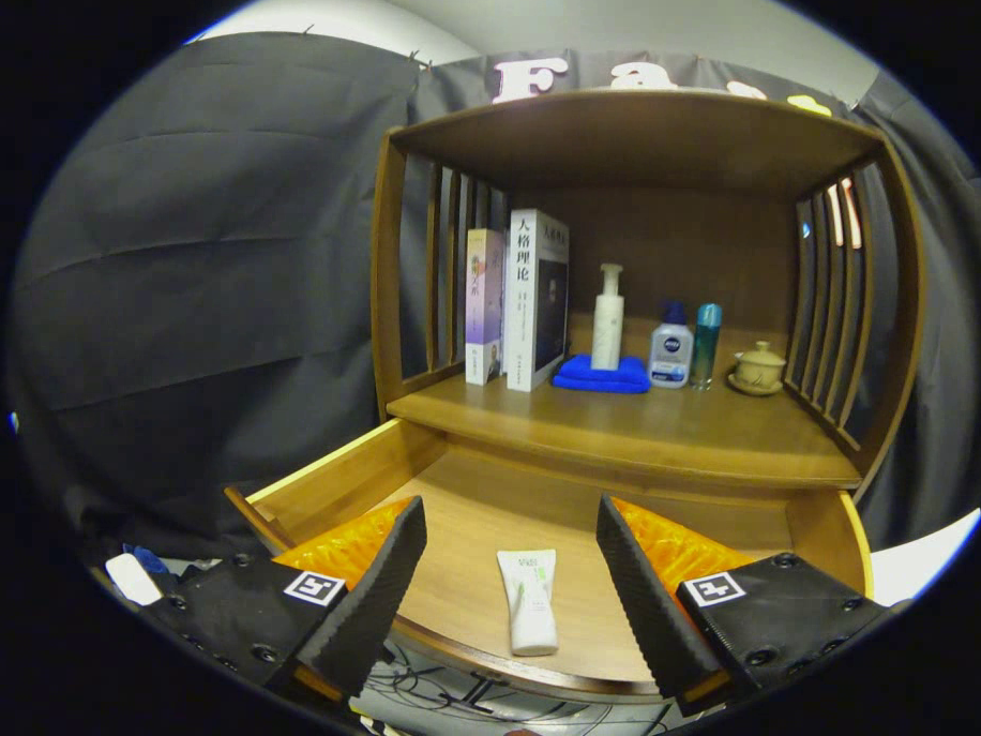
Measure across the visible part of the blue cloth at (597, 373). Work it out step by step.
Physical size ~ 12.3 cm
Endpoints: (557, 372), (647, 376)
Apparent size = sqrt((647 - 557)**2 + (376 - 372)**2) = 90 px
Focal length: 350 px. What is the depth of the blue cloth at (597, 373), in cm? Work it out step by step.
Distance from the camera = focal length * physical size / apparent size = 350 * 12.3 / 90 = 47.8 cm
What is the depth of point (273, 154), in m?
0.583
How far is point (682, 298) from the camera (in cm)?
54.1
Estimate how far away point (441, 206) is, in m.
0.452
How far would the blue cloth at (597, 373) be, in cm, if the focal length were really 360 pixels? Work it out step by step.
Distance from the camera = focal length * physical size / apparent size = 360 * 12.3 / 90 = 49.2 cm
